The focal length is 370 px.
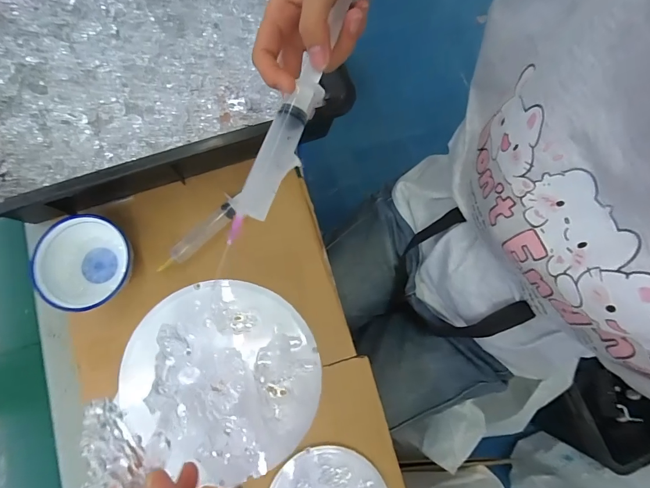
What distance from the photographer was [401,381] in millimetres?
513

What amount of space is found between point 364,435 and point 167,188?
0.360 m

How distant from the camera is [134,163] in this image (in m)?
0.344

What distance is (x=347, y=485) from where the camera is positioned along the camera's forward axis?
401mm

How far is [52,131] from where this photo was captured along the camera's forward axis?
1.273ft

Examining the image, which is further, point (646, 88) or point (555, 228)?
point (555, 228)

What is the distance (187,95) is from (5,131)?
20.4cm

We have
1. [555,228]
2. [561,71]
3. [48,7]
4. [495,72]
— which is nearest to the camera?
[561,71]

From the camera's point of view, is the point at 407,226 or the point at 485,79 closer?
the point at 485,79

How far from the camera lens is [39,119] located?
38.8 centimetres

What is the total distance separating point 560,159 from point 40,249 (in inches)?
18.31

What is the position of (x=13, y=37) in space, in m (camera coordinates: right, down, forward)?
(-0.363, -0.240, 0.383)

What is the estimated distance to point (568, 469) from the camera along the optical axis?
1079mm

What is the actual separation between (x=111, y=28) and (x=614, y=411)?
1.226 meters

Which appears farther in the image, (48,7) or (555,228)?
(48,7)

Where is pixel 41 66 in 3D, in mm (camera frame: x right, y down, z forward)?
(-339, -212, 398)

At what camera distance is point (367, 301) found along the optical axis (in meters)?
0.560

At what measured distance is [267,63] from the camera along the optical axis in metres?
0.236

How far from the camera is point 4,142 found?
1.213ft

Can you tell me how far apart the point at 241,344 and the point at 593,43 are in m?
0.289

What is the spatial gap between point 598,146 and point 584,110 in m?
0.025

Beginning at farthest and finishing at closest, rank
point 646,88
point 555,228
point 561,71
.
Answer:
1. point 555,228
2. point 561,71
3. point 646,88

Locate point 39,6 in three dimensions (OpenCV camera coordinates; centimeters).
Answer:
(-33.7, -28.0, 39.0)
